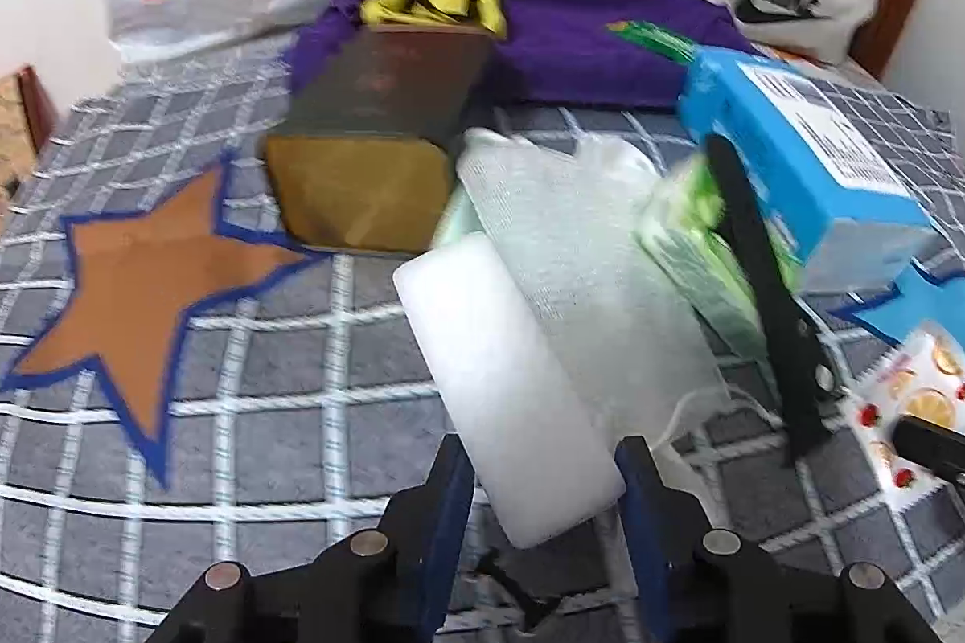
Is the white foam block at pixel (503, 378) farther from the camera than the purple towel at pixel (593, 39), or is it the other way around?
The purple towel is farther.
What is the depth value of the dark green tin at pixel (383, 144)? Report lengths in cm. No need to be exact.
Approximately 16 cm.
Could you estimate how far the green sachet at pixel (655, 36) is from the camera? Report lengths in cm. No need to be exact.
38 cm.
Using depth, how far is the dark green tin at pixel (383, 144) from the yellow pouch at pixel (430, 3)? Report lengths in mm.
About 254 mm, straight-line.
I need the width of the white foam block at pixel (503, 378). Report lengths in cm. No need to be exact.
I'd estimate 3 cm.
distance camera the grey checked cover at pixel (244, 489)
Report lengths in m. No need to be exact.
That's 0.14 m.
